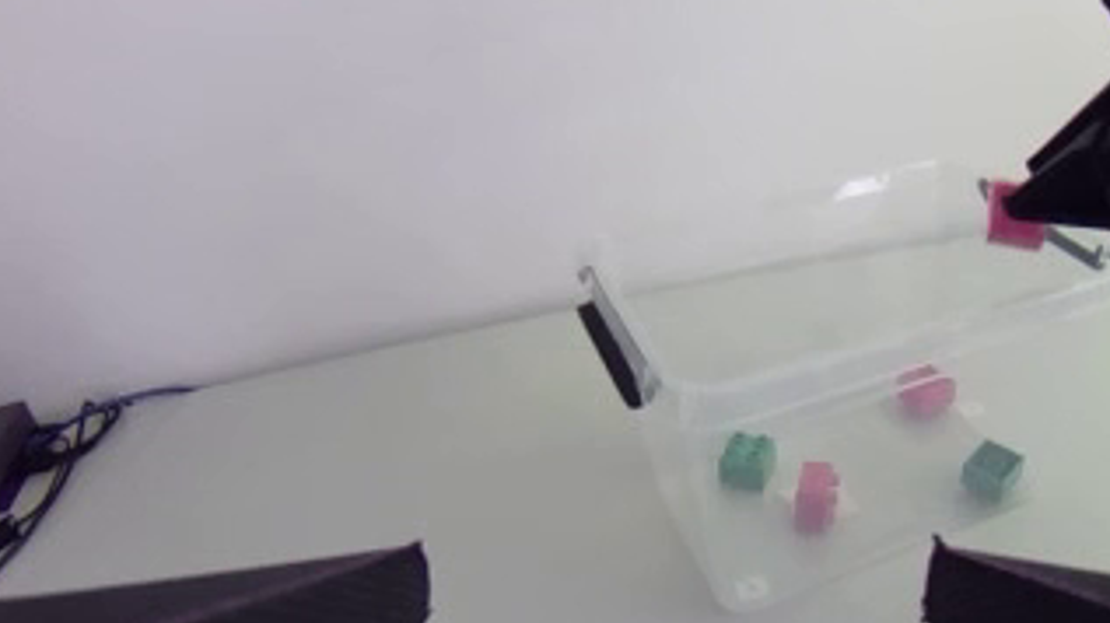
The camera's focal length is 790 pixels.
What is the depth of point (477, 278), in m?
0.733
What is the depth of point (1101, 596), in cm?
6.6
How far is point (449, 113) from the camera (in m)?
0.647
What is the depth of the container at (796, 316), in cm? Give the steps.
Real span ≈ 23.2 cm
Edge pixels: (821, 192), (949, 529)
Span in pixels = √((949 − 821)² + (529 − 192)²) = 360 px
Depth = focal length × real span / span in pixels = 790 × 23.2 / 360 = 50.9 cm
